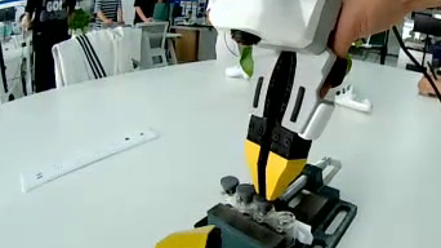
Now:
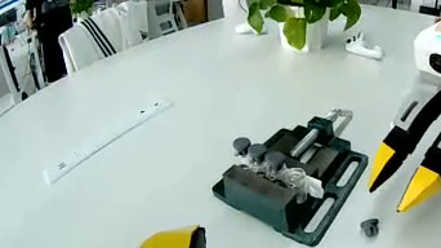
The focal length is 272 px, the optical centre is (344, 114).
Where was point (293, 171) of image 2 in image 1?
[282, 214]
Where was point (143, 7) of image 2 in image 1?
[138, 35]
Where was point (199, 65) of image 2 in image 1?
[187, 101]
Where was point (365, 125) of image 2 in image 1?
[354, 177]
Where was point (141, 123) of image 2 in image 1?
[125, 149]
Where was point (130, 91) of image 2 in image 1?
[117, 116]
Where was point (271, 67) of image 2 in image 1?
hidden
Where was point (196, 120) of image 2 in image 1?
[182, 156]
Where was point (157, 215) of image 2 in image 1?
[135, 244]
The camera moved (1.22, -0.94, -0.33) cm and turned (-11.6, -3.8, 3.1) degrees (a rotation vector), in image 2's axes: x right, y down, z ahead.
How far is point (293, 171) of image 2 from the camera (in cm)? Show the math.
In image 1: (282, 214)
Lens distortion: too large to triangulate
Estimated depth ≈ 25.4 cm
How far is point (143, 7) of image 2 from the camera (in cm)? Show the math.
In image 1: (138, 35)
Lens distortion: too large to triangulate
Estimated depth ≈ 81.7 cm
